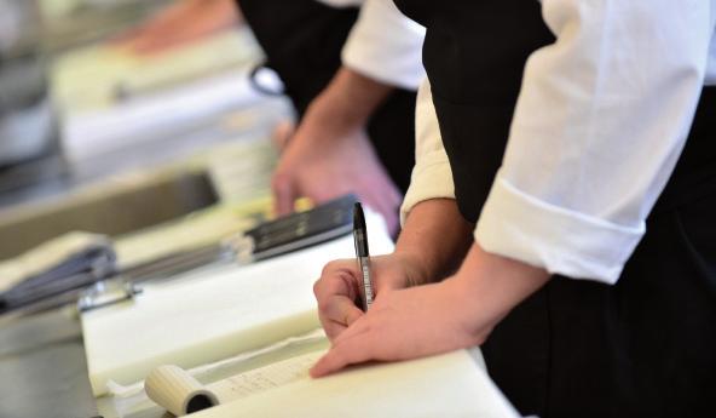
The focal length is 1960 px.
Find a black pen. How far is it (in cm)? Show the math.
Pixel: (362, 255)
Endpoints: (357, 202), (367, 310)
Apparent size = √((367 - 357)² + (310 - 202)²) = 108 px
Real size ≈ 10.5 cm
Depth = focal length · real size / apparent size = 1960 · 10.5 / 108 = 190.6 cm
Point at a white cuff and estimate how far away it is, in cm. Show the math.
Pixel: (554, 235)
Endpoints: (480, 215), (628, 258)
Apparent size = √((628 - 480)² + (258 - 215)²) = 154 px
Real size ≈ 13.6 cm
Depth = focal length · real size / apparent size = 1960 · 13.6 / 154 = 173.1 cm
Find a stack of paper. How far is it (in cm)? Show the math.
Pixel: (211, 314)
Endpoints: (87, 360), (390, 248)
Apparent size = √((390 - 87)² + (360 - 248)²) = 323 px
Real size ≈ 37.1 cm
Depth = focal length · real size / apparent size = 1960 · 37.1 / 323 = 225.1 cm
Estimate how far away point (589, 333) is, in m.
1.840
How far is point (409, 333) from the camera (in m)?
1.770
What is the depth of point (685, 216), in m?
1.828
